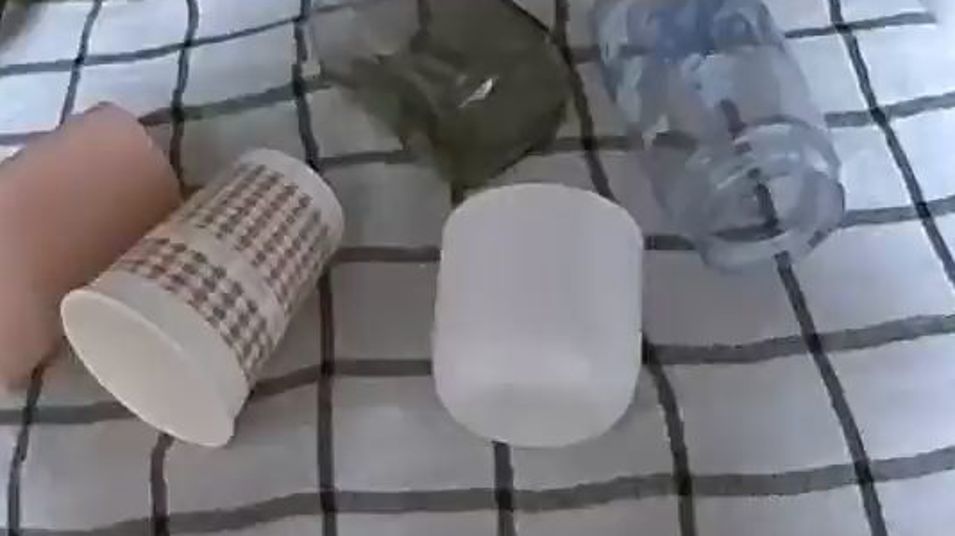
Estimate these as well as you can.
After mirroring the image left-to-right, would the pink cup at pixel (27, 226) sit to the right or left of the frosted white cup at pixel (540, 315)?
Right.
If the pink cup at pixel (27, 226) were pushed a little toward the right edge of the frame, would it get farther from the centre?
No.
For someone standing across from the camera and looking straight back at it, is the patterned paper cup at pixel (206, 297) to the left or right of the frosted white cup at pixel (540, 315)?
Right.
